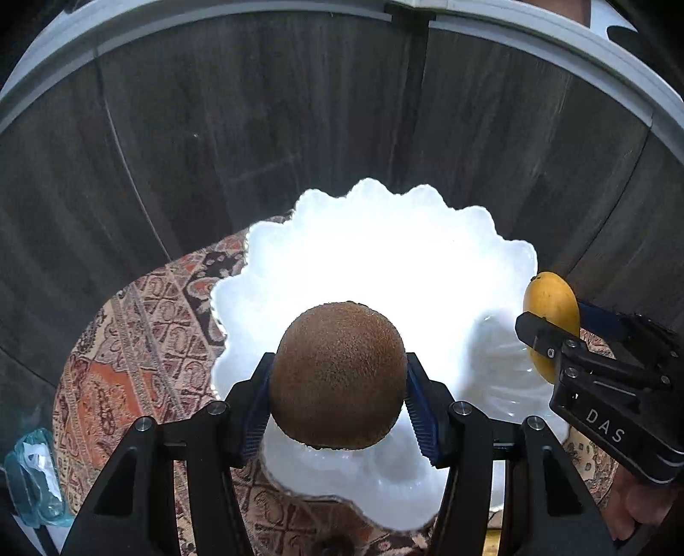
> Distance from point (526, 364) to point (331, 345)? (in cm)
19.3cm
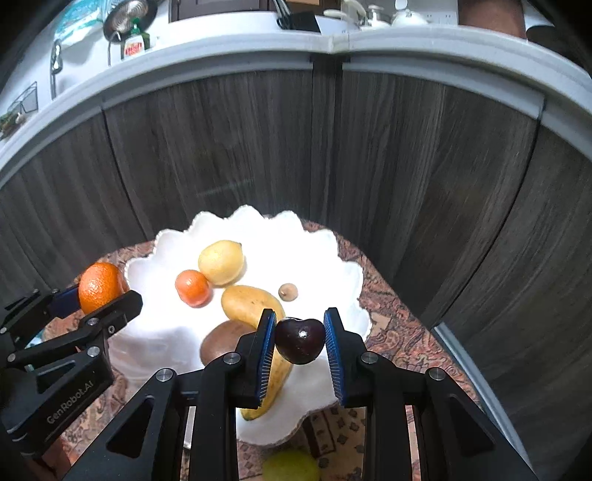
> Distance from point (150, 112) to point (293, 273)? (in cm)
36.6cm
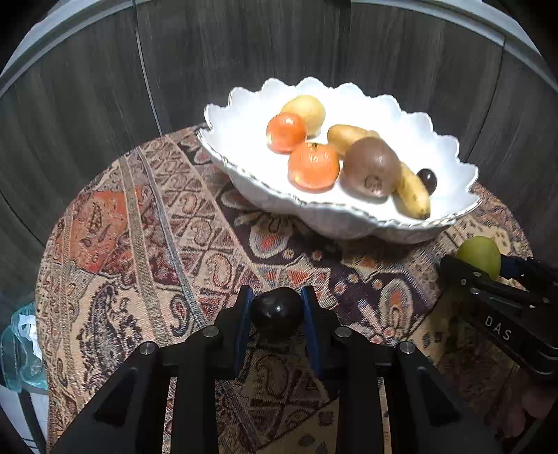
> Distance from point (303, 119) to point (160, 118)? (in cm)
28.0cm
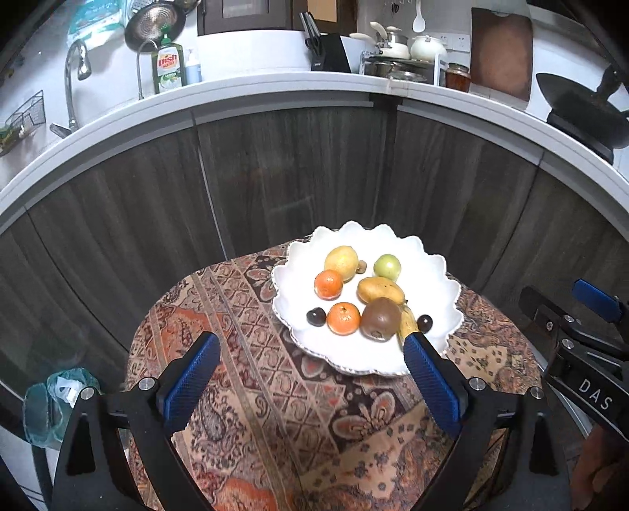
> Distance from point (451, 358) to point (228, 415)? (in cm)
32.1cm
